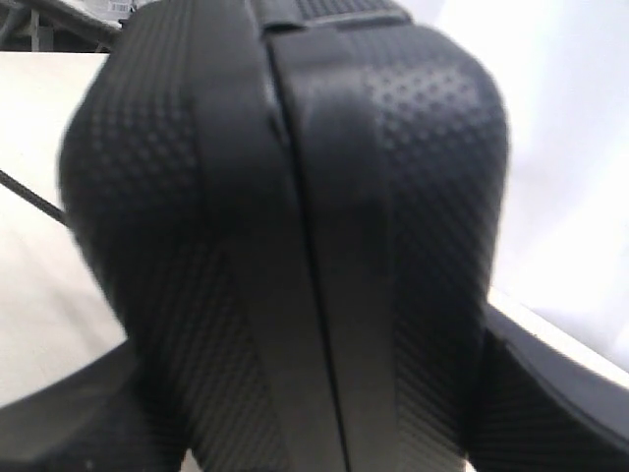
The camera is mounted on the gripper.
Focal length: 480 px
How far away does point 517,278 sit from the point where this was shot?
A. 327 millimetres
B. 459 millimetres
B
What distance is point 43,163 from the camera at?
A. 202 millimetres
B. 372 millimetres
B
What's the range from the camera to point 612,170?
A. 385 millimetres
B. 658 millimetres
A
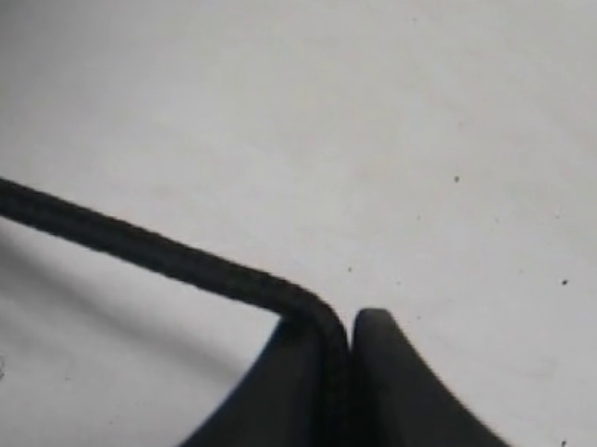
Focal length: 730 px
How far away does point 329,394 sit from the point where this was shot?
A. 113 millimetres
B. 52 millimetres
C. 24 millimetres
A
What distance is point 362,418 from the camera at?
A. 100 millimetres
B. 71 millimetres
A
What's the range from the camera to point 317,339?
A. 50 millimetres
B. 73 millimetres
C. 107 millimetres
C
